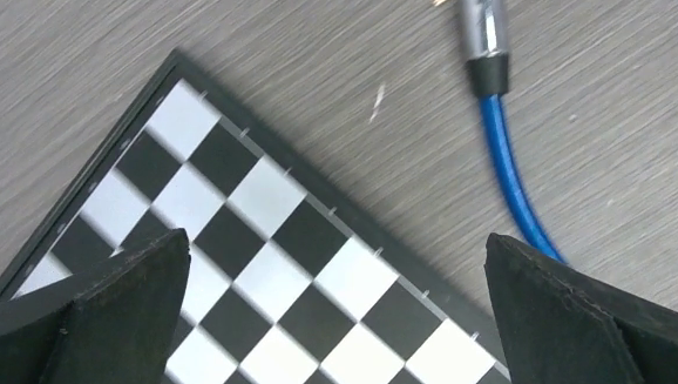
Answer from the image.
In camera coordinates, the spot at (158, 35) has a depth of 13.2 inches.
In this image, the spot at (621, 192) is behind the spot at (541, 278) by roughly 7.0 inches.
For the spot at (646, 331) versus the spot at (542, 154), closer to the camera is the spot at (646, 331).
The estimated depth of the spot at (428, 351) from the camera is 11.4 inches.
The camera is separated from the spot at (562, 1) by 11.4 inches.
